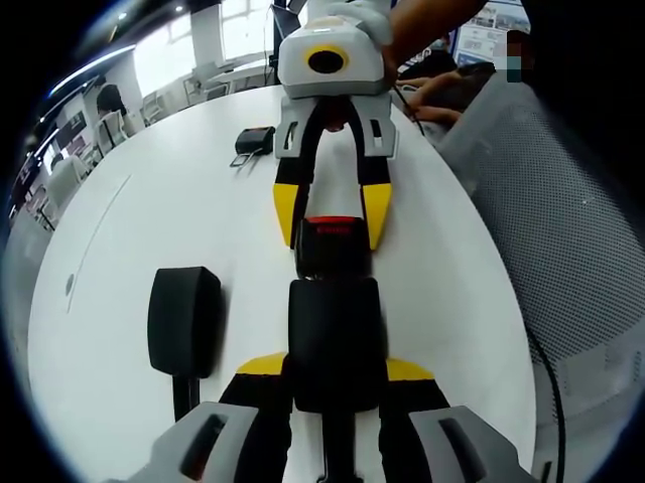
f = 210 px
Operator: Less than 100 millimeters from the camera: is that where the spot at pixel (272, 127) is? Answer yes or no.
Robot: no
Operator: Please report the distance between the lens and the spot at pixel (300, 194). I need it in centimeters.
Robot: ~15.5 centimeters
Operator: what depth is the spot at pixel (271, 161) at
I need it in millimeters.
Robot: ~233 millimeters
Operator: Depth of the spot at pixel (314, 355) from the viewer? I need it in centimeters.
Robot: ~9.7 centimeters
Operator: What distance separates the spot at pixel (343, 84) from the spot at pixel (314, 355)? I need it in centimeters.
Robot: ~17.9 centimeters
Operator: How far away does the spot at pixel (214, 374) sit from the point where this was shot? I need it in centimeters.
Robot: ~11.2 centimeters
